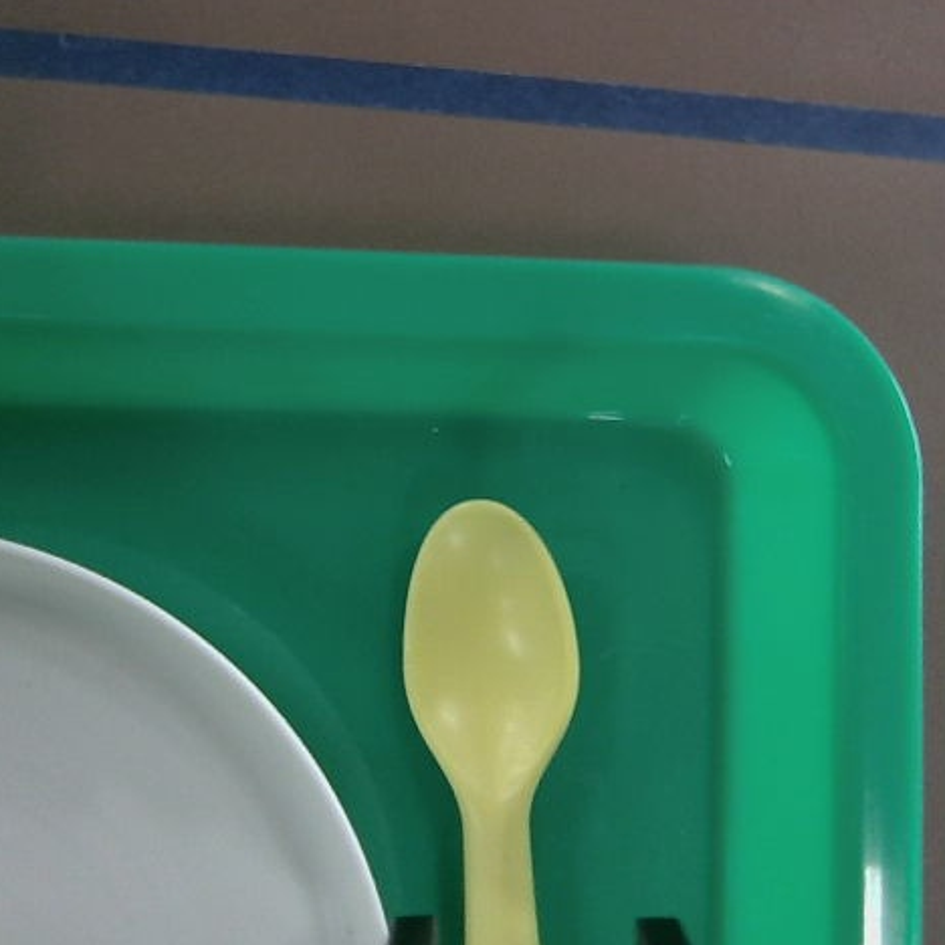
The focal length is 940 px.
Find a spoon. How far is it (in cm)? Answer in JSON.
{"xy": [491, 665], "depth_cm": 18.1}
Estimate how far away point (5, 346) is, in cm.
16.7
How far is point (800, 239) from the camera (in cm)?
20.3
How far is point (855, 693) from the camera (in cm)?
16.7
